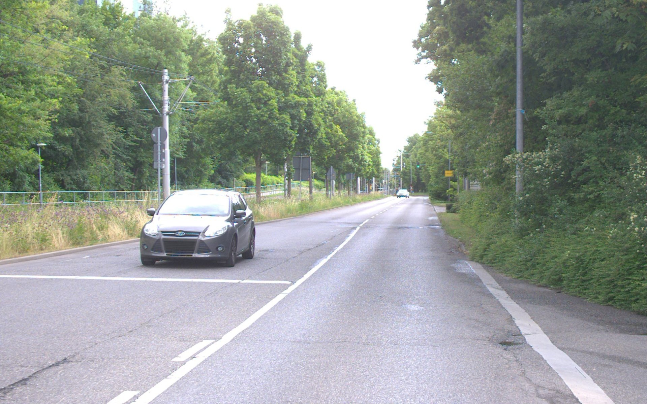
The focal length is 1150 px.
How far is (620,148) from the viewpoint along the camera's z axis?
19.8 metres

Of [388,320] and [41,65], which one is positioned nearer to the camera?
[388,320]

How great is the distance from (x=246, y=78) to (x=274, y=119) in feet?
13.7

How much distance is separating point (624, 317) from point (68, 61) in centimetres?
5239

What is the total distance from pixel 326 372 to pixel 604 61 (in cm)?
1527

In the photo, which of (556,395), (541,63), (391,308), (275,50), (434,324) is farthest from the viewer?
(275,50)

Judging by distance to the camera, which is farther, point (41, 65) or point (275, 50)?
point (41, 65)

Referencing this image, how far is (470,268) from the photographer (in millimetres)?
23746

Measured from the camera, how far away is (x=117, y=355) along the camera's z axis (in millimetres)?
10505

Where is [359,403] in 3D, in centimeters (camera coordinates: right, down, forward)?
(28, 150, 852)

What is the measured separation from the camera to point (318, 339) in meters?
11.8

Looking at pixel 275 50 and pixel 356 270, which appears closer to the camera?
pixel 356 270

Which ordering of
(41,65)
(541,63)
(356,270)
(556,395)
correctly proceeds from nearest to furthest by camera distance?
(556,395), (356,270), (541,63), (41,65)

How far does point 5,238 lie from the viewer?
2396cm

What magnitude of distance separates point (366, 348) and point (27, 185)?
203 feet

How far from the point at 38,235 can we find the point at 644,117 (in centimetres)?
1317

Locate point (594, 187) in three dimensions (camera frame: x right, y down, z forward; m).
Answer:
(4.80, -0.18, 20.27)

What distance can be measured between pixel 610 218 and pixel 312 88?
53.6 metres

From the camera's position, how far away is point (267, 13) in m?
57.6

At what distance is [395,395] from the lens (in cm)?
878

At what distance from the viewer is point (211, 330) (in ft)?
41.2

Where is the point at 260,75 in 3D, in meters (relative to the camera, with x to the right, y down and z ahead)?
(-3.10, -6.19, 58.74)

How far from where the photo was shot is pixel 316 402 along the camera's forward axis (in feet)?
27.5
